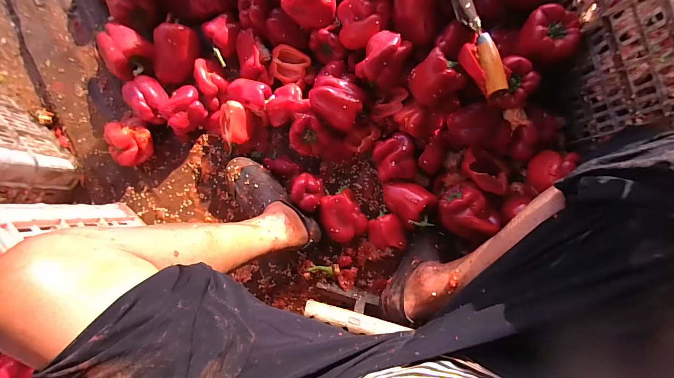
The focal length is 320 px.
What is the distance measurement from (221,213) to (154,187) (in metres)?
0.163

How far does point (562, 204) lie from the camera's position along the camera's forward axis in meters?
0.410

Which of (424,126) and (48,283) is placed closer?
(48,283)

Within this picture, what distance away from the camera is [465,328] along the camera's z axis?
1.153ft

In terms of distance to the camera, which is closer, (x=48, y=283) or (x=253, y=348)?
(x=48, y=283)

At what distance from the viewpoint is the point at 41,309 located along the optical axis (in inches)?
10.13

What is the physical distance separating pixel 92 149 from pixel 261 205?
0.431 metres

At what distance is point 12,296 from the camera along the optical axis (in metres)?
0.248

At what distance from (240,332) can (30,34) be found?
34.43 inches

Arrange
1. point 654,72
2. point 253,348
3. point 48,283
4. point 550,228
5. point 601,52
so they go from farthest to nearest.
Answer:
1. point 601,52
2. point 654,72
3. point 550,228
4. point 253,348
5. point 48,283

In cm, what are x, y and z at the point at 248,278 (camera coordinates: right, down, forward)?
(-18.1, 18.4, 65.9)

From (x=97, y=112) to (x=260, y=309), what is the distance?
62.3 centimetres

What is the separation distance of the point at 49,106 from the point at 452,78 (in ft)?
2.814

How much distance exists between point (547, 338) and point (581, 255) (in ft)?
0.347

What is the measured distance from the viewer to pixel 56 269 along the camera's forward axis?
270 mm

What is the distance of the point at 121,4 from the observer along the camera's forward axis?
0.659m

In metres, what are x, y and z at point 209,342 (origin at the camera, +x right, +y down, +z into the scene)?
(-0.129, 0.156, 0.325)

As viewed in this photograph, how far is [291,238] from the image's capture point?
22.08 inches

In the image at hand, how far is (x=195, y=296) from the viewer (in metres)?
0.329

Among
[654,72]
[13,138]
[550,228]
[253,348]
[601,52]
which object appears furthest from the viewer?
[13,138]

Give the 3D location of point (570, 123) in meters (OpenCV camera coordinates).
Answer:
(0.411, -0.115, 0.584)

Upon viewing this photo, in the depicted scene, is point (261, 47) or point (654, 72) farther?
point (261, 47)

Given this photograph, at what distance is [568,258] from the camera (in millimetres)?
361
